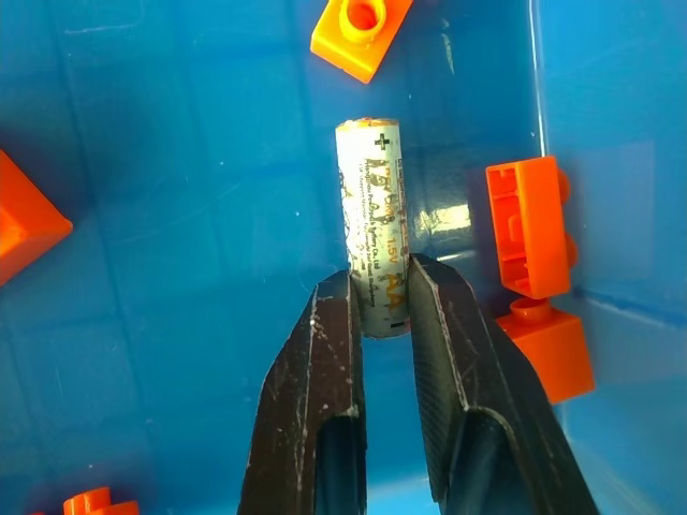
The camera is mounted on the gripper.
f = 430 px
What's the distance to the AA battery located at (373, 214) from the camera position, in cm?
The AA battery located at (373, 214) sits about 9.4 centimeters away.
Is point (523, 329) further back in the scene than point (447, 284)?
Yes.
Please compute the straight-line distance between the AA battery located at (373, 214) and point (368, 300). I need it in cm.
Estimated: 2.0 centimeters.
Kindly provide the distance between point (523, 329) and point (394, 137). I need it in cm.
Somewhere around 6.1 centimeters.
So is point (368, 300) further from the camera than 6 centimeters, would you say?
Yes.
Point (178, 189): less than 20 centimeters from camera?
Yes.
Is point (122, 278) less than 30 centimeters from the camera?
Yes.
